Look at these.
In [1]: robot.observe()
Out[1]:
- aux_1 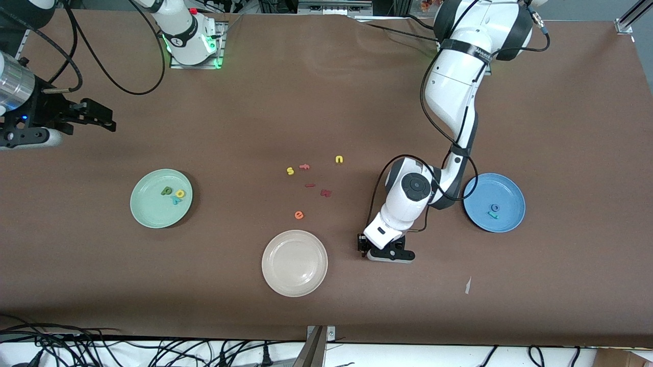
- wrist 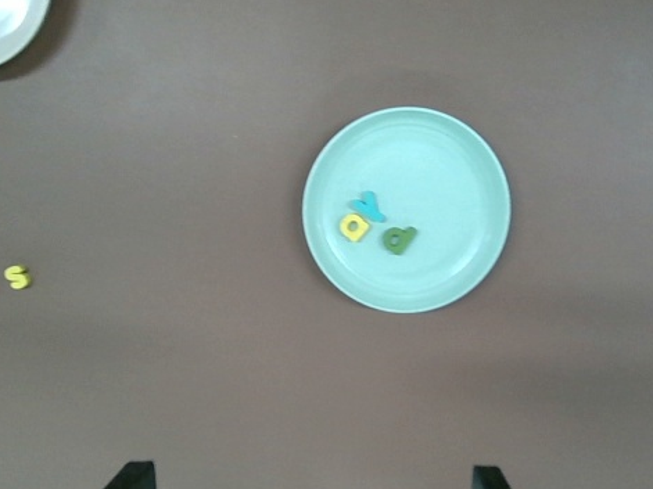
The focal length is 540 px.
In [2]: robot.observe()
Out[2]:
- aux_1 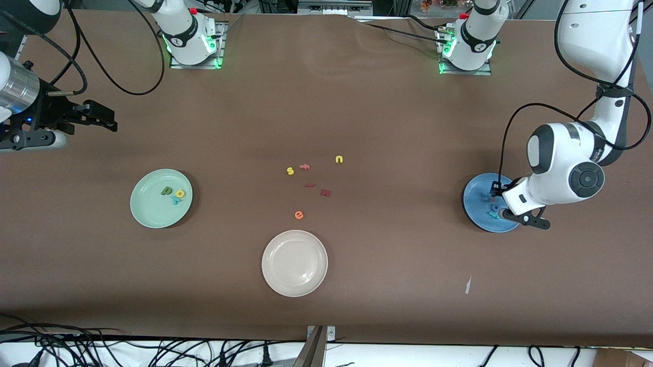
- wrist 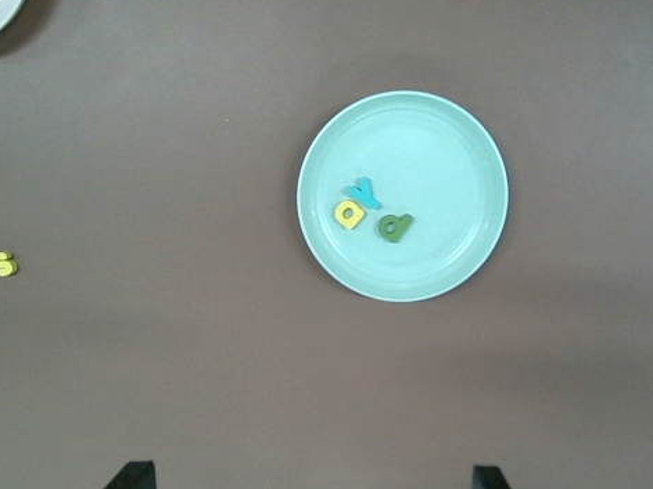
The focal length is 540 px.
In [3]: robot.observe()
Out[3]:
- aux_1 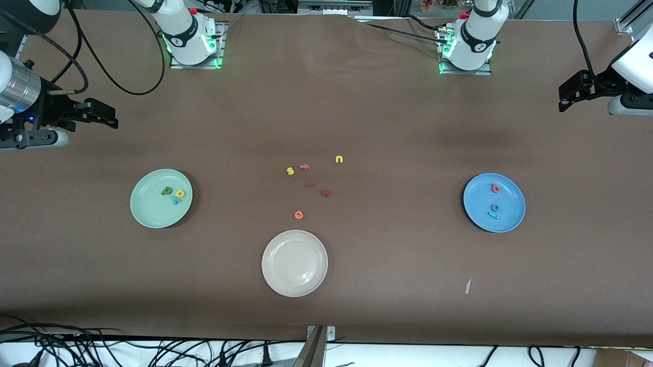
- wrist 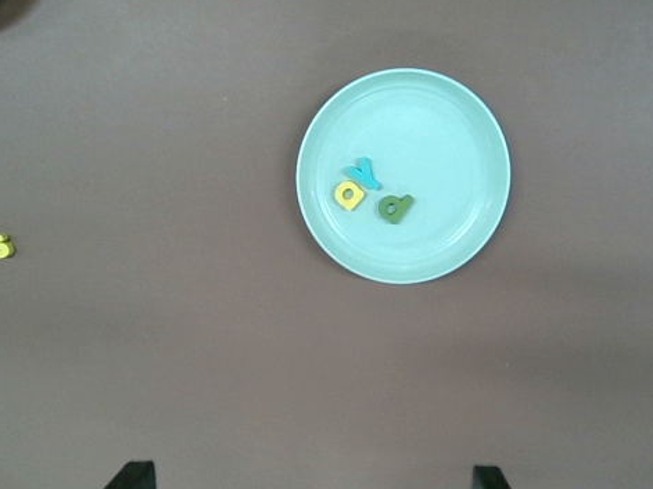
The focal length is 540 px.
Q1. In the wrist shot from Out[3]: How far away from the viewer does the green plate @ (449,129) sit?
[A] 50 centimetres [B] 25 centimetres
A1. A

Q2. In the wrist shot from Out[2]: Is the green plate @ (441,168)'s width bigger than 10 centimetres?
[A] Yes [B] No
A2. A

